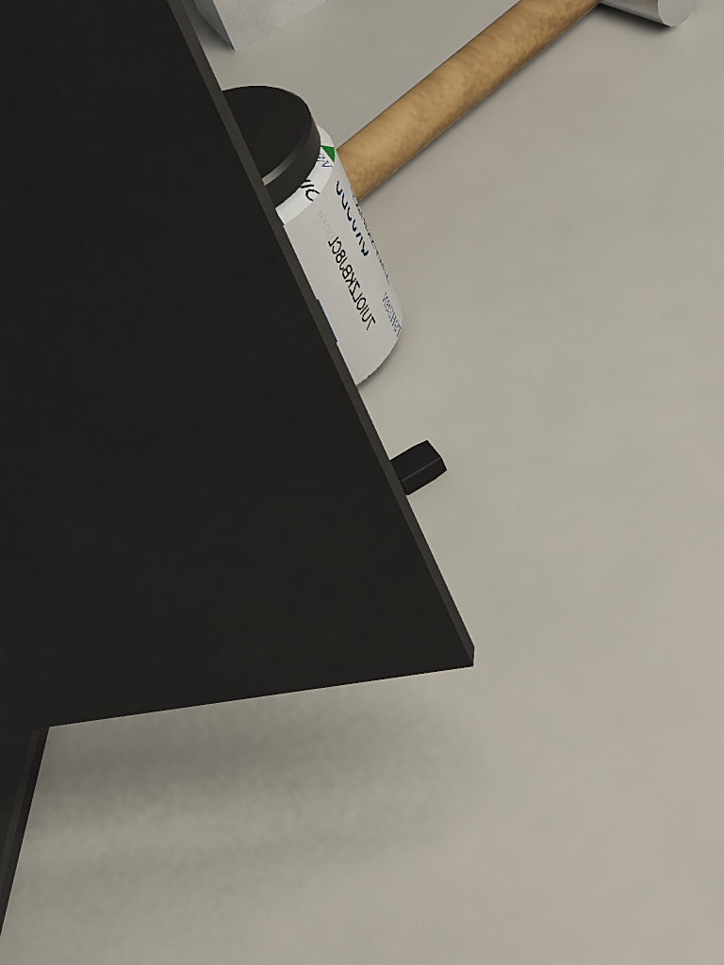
Depth estimate for the plug seen at (418,466), please.
(1) 52.4 cm
(2) 85.7 cm
(2) 85.7 cm
Need to know the nearer one: pixel (206,369) or pixel (277,92).
(1) pixel (277,92)
(2) pixel (206,369)
(2) pixel (206,369)
Depth to pixel (350,286), please.
(1) 48.6 cm
(2) 88.4 cm
(2) 88.4 cm
